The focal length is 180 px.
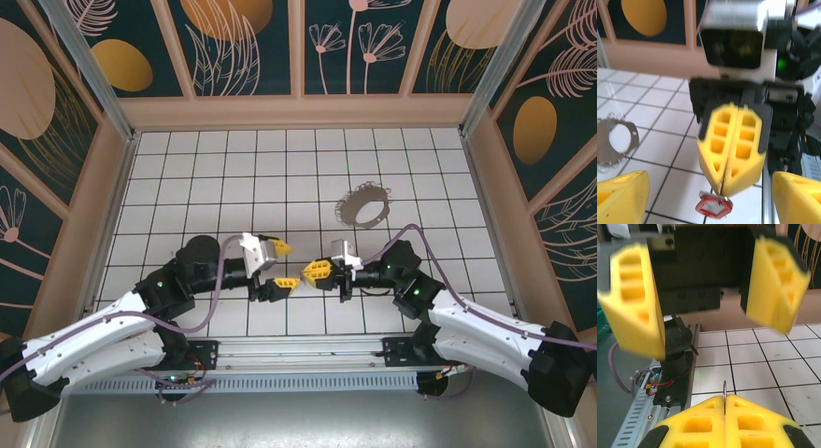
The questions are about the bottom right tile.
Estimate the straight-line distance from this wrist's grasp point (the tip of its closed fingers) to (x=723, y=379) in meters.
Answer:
0.37

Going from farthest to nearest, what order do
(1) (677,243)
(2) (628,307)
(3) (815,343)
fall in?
(3) (815,343), (1) (677,243), (2) (628,307)

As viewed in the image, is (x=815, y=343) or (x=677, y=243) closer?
(x=677, y=243)

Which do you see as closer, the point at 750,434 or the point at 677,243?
the point at 750,434

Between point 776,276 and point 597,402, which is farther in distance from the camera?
point 597,402

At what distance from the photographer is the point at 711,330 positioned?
75.6 centimetres

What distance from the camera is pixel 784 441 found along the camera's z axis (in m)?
0.05

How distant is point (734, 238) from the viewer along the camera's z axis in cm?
13.3

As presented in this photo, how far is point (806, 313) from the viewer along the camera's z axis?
726 millimetres

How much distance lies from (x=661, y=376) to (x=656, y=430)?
16.80 inches

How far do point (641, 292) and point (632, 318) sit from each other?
1.8 cm

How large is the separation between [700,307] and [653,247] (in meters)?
0.06

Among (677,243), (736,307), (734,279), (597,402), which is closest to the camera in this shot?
(677,243)

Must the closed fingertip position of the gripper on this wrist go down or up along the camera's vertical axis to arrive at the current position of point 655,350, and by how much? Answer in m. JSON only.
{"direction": "up", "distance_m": 0.029}

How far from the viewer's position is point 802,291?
9.9 cm

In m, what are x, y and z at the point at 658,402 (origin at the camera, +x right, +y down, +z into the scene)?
(-0.106, 0.142, 0.395)

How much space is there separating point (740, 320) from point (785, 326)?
62.5 cm

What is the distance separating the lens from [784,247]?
0.12 metres

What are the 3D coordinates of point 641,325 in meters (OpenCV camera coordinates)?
(-0.029, -0.005, 0.081)

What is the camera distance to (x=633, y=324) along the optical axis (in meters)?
0.08

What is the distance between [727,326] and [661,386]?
1.264 feet

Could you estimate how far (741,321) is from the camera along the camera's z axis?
0.72m

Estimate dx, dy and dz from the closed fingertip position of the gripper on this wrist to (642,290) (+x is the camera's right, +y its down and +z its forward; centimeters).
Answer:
(-4.1, -5.7, 0.0)

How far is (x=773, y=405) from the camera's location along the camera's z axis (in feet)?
1.19

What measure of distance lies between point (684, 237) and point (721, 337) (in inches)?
20.61

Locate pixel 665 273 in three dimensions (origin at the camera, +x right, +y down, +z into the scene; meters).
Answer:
(-0.032, -0.046, 0.139)

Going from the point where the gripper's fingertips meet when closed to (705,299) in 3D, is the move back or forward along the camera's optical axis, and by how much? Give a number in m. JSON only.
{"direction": "forward", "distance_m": 0.066}
